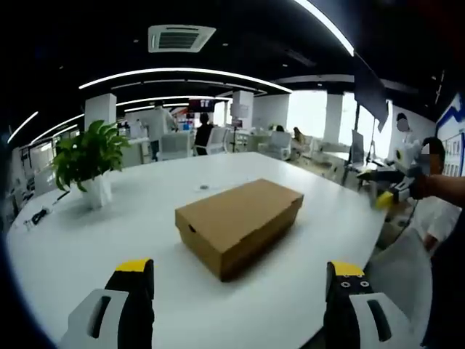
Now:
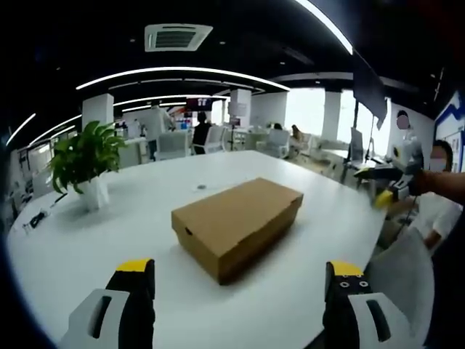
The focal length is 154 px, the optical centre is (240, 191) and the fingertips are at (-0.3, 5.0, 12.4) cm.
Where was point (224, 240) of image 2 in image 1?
[227, 237]
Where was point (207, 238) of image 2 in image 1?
[210, 236]
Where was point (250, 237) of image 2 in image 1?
[252, 234]
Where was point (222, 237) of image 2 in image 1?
[224, 235]
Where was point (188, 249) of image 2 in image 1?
[191, 246]
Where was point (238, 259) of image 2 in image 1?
[240, 256]
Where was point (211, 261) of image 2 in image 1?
[213, 258]
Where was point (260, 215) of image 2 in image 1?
[261, 214]
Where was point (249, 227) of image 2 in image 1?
[251, 225]
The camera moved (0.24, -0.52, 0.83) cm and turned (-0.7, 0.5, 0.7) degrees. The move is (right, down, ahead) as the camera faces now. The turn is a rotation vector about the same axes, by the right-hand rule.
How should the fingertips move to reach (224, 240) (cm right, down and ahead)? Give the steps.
Match in image 1: (227, 237)
Lens distortion: small
Without the rotation = (227, 237) rotated by (0.7, -0.5, -0.7) degrees = (226, 235)
Disparity in y = 235 - 240 = -5 px, too small to triangulate
Depth ≈ 23.4 cm
Right of the camera ≈ -2.5 cm
Down from the camera ≈ 7.6 cm
Offset = (right, down, depth) - fingertips = (-2.5, 7.6, 23.4) - (-0.3, 5.0, 12.4) = (-2.2, 2.6, 11.0) cm
Between the fingers? no
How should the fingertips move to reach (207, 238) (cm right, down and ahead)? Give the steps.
Match in image 1: (210, 236)
Lens distortion: small
Without the rotation = (210, 236) rotated by (0.7, -0.5, -0.7) degrees = (209, 234)
Disparity in y = 234 - 238 = -4 px, too small to triangulate
Depth ≈ 23.3 cm
Right of the camera ≈ -5.3 cm
Down from the camera ≈ 7.4 cm
Offset = (right, down, depth) - fingertips = (-5.3, 7.4, 23.3) - (-0.3, 5.0, 12.4) = (-5.0, 2.4, 10.9) cm
Between the fingers? no
